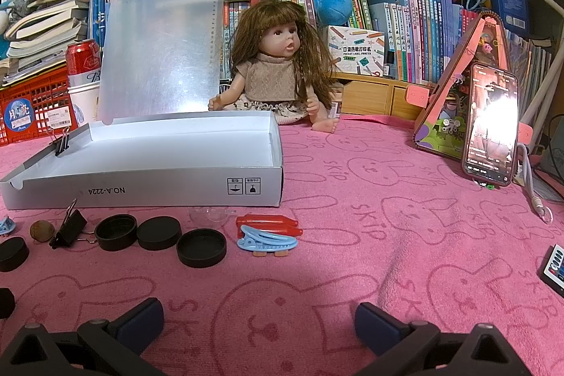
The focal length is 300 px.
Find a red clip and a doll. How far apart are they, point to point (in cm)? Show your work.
Red clip: pixel (267, 218), depth ≈ 22.4 cm
Doll: pixel (282, 66), depth ≈ 44.7 cm
Difference across the image ≈ 26.3 cm
Depth difference = 44.7 − 22.4 = 22.3 cm
Distance = √(difference across the image² + depth difference²) = √(26.3² + 22.3²) = 34.5 cm
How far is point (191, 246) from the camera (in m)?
0.202
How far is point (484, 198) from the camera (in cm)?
29.2
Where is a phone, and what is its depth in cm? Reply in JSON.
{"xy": [491, 123], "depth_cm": 30.2}
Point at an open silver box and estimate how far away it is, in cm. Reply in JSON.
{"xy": [143, 192], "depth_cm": 24.2}
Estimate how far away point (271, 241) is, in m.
0.204
